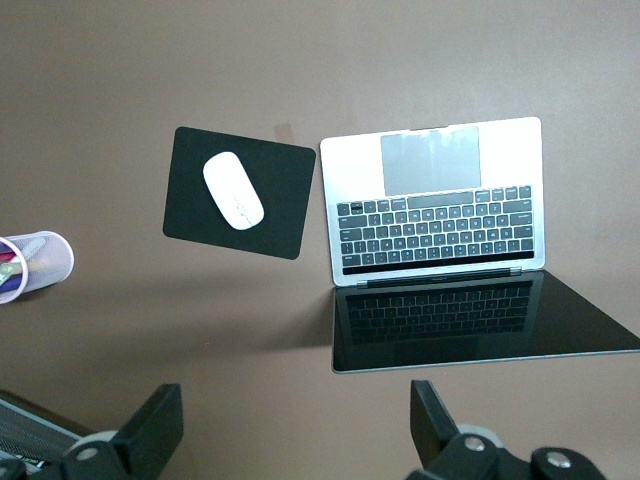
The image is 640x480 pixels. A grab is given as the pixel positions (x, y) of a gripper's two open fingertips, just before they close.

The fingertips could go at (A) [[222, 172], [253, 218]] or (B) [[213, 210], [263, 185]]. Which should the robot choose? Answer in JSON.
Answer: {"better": "B", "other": "too_narrow"}

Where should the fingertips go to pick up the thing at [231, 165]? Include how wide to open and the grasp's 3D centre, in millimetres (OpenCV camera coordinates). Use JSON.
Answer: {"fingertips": [[212, 203], [258, 179]], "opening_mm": 76, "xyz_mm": [-126, -76, 555]}

